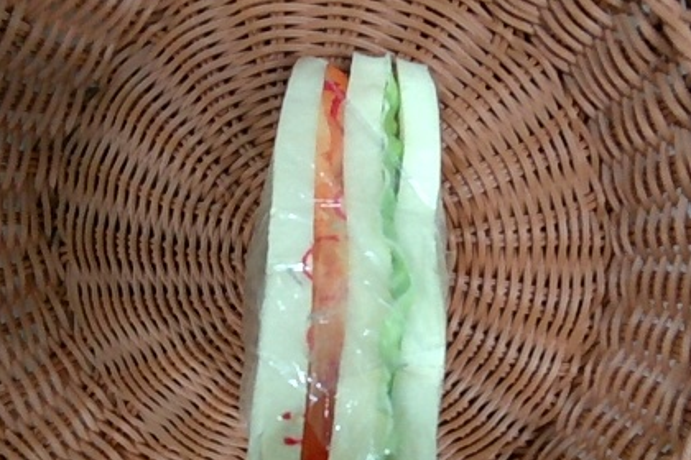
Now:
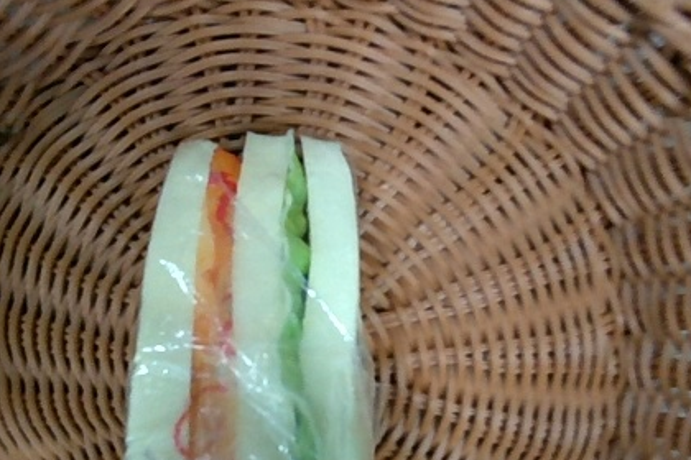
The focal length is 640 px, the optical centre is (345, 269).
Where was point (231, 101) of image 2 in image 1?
[267, 42]
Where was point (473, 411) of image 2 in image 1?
[480, 280]
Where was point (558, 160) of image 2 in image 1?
[537, 66]
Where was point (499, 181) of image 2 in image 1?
[488, 87]
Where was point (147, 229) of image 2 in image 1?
[208, 156]
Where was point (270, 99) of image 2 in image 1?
[298, 38]
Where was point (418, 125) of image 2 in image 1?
[420, 48]
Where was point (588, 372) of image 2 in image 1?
[576, 243]
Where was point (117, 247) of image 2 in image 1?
[186, 169]
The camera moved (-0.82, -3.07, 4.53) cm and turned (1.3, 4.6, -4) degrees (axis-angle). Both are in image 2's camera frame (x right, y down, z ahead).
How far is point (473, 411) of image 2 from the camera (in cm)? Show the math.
Match in image 1: (480, 280)
Lens distortion: small
Corrected for the turn = (480, 280) rotated by (-1.3, -4.6, 4) degrees = (426, 302)
Parallax in y = 302 - 411 = -109 px
Pixels from centre = 302 - 269 = 33 px
Depth = (focal length * move down - pixels from centre * move ahead) / parallax = (640 * (-3.07) - 33 * 4.53) / (-109) = (-1964.8 - 149.49) / (-109) = -2114.29 / (-109) = 19.4 cm
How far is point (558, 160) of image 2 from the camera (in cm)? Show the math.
Match in image 1: (537, 66)
Lens distortion: small
Corrected for the turn = (537, 66) rotated by (-1.3, -4.6, 4) degrees = (494, 98)
Parallax in x = 494 - 558 = -64 px
Pixels from centre = 494 - 345 = 149 px
Depth = (focal length * move right - pixels from centre * move ahead) / parallax = (640 * (-0.82) - 149 * 4.53) / (-64) = (-524.8 - 674.97) / (-64) = -1199.77 / (-64) = 18.7 cm
